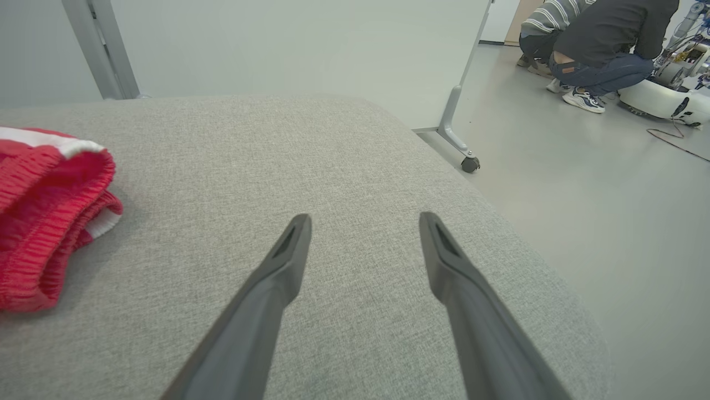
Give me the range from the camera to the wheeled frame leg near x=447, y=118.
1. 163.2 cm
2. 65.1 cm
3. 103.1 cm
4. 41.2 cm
3. 103.1 cm
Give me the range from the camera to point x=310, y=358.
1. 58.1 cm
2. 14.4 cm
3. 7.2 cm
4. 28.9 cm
2. 14.4 cm
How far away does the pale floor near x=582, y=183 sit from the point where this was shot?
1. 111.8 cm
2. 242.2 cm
1. 111.8 cm
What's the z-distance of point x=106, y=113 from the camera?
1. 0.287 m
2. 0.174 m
1. 0.287 m
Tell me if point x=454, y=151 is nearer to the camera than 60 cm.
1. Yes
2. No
2. No
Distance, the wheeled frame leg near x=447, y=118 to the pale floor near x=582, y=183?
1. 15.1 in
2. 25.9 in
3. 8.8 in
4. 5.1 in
2. 25.9 in
